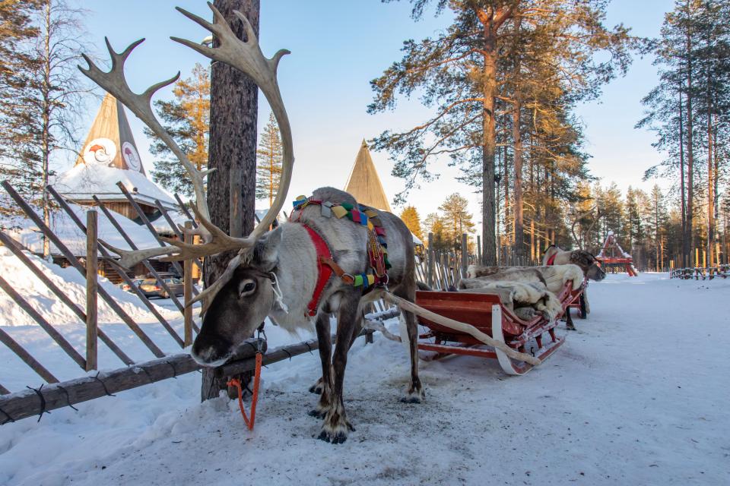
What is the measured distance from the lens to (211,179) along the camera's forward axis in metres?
3.49

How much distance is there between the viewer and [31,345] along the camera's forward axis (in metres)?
5.14

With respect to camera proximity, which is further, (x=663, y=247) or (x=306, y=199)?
(x=663, y=247)

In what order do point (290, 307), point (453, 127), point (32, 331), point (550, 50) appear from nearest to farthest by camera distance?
point (290, 307) < point (32, 331) < point (550, 50) < point (453, 127)

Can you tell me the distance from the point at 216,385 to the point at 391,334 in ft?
6.92

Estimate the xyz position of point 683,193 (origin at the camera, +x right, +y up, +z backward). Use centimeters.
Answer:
(1896, 297, -2373)

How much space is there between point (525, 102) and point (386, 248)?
32.9 ft

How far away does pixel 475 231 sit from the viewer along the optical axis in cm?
5712

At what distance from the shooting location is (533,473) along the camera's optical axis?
2.34 m

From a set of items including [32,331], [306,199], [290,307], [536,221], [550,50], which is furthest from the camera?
[536,221]

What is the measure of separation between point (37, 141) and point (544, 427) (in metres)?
14.4

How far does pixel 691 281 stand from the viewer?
20266 millimetres

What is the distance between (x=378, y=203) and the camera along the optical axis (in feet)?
78.4

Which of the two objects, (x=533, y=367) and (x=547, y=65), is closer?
(x=533, y=367)

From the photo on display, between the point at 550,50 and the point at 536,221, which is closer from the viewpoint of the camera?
the point at 550,50

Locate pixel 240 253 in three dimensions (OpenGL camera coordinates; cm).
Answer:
(-81, -7, -260)

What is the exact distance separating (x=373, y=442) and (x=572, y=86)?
39.5 feet

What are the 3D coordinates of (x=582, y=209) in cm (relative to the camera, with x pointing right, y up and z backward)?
(1630, 247, -2980)

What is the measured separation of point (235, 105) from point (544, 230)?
2255 cm

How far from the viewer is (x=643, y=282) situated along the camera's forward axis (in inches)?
877

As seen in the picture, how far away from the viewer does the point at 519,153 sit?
17.0 meters

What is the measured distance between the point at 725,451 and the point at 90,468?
3.90 m

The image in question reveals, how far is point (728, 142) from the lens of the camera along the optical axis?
72.7ft
